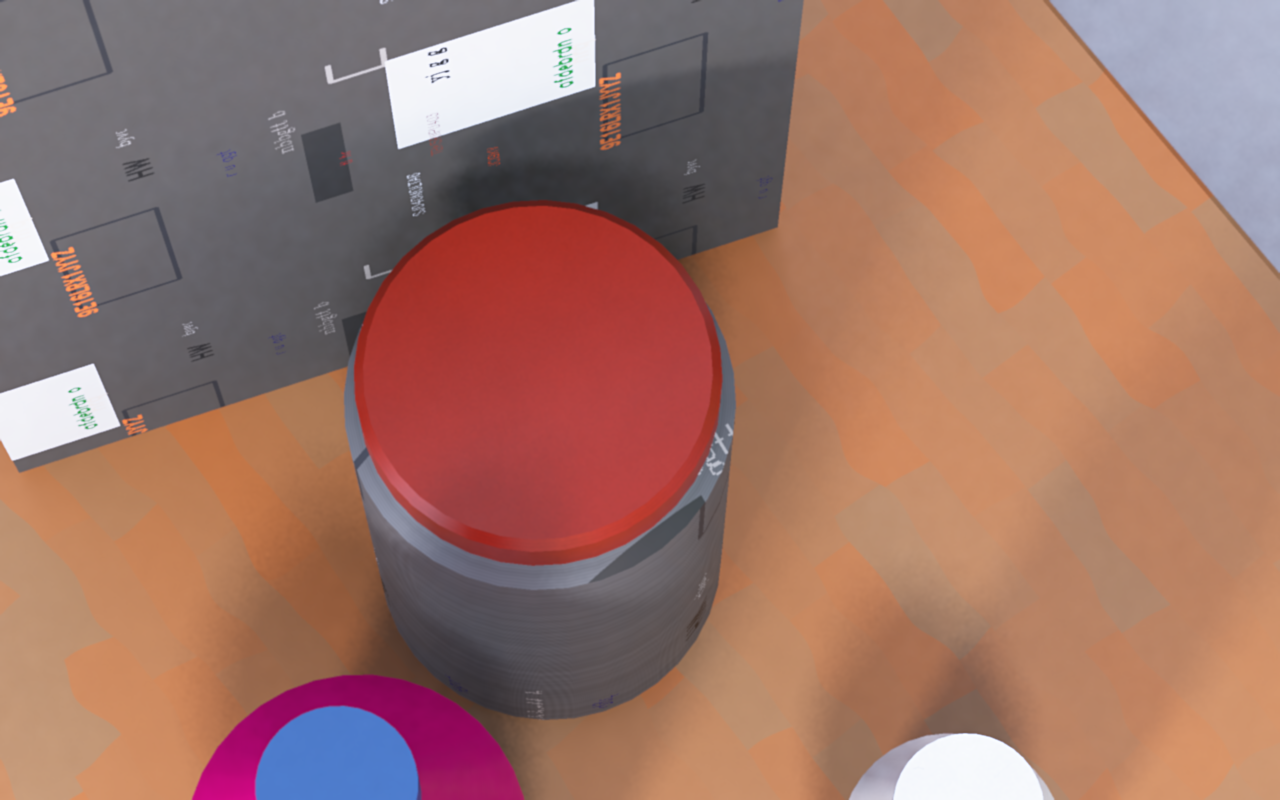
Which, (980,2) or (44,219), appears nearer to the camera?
(44,219)

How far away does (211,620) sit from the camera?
918 mm

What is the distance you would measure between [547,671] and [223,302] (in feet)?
0.359

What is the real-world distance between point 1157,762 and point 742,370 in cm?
13.6

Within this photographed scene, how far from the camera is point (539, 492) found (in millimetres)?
773

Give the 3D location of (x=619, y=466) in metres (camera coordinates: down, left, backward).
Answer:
(0.013, 0.004, -0.774)

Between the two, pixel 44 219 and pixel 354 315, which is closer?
pixel 44 219

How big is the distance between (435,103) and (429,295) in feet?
0.136

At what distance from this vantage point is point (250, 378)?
92.0 centimetres

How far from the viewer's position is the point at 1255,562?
3.029 ft

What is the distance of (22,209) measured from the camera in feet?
2.542

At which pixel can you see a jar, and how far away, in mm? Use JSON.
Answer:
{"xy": [543, 456], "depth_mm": 775}

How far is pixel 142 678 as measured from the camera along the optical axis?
0.914 m

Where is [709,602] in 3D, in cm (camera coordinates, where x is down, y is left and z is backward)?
(4.7, -1.6, -89.9)

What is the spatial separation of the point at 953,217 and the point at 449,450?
215 millimetres

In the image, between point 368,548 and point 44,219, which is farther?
point 368,548

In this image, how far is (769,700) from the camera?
91.3 centimetres

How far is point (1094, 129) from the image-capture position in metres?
0.955
